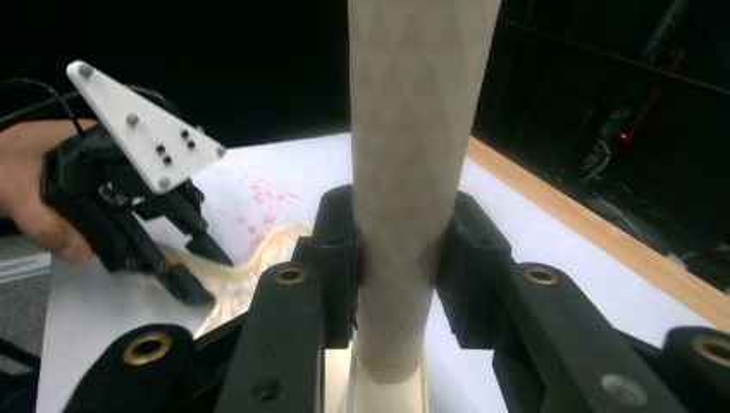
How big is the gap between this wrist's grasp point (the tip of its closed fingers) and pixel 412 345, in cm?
4.1

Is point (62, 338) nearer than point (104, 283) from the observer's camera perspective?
Yes

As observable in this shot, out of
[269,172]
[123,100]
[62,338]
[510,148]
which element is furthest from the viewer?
[510,148]

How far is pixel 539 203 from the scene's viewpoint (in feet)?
1.655

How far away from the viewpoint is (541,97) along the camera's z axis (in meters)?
1.329

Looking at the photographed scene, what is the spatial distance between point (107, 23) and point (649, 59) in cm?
195.3

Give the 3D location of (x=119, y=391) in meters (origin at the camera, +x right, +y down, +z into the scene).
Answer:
(-0.032, 0.024, 0.049)

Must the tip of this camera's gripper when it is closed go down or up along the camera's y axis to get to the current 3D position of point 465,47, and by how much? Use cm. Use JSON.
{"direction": "up", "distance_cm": 3.2}

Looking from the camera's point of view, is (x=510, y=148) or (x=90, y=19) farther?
(x=510, y=148)

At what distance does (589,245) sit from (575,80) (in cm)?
110.6

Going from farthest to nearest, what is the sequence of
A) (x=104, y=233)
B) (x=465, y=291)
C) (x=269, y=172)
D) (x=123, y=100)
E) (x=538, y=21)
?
(x=538, y=21) → (x=269, y=172) → (x=104, y=233) → (x=123, y=100) → (x=465, y=291)

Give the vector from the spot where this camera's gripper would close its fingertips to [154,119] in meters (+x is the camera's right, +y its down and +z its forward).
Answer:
(-0.126, -0.055, 0.095)

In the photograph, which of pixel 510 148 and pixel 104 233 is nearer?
pixel 104 233

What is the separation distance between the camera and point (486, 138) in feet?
4.981

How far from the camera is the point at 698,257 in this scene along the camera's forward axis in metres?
1.425

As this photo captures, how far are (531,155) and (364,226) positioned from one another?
5.075ft

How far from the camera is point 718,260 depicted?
136.7 centimetres

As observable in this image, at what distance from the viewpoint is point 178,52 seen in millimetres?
828

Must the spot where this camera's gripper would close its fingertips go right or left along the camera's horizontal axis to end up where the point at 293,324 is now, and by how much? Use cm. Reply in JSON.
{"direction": "left", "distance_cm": 2.0}

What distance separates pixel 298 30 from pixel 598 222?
826 mm

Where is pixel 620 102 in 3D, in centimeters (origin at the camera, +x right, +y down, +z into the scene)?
(112.3, -45.5, 162.7)

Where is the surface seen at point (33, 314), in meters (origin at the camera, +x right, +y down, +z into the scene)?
(-0.914, 0.298, 1.028)

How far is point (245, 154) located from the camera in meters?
0.481

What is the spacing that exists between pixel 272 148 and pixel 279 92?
58.7 cm

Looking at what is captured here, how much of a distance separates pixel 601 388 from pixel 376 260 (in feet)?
0.166

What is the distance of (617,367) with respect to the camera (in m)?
0.050

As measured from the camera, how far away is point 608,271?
38.2 cm
